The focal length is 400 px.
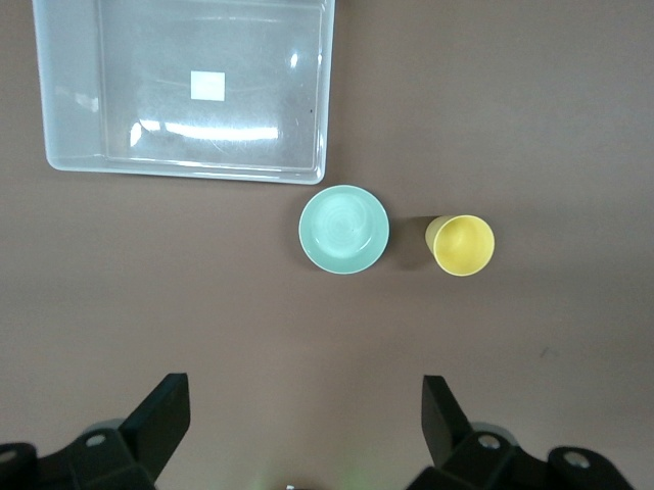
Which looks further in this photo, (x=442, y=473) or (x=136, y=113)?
(x=136, y=113)

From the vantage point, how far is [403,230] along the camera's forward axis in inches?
22.52

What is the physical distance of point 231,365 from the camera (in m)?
0.608

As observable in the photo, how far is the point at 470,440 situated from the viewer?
0.106 m

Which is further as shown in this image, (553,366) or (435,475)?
(553,366)

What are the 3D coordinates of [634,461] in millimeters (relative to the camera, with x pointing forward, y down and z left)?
(651, 351, -502)

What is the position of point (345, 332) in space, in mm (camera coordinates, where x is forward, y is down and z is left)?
(600, 126, -24)

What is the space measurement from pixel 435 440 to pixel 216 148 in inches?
19.72

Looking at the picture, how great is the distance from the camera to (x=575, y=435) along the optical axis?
0.640 meters

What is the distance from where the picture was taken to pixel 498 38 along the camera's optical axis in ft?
1.710

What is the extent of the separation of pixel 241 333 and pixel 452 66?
48.1 centimetres

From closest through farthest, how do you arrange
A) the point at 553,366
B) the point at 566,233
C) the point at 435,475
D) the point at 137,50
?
the point at 435,475, the point at 137,50, the point at 566,233, the point at 553,366

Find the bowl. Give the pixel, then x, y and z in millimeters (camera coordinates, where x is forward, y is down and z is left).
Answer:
[344, 229], at (569, -29, -21)

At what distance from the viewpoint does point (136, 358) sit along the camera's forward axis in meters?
0.604

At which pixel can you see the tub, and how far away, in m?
[123,123], 0.537 m

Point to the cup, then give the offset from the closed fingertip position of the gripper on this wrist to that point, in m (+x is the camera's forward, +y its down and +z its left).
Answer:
[461,245], offset (0.379, -0.068, -0.190)

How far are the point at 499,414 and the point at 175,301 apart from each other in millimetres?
537

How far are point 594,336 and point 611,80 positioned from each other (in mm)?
373

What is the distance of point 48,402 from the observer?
61.6cm

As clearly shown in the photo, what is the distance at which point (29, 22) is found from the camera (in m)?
0.511
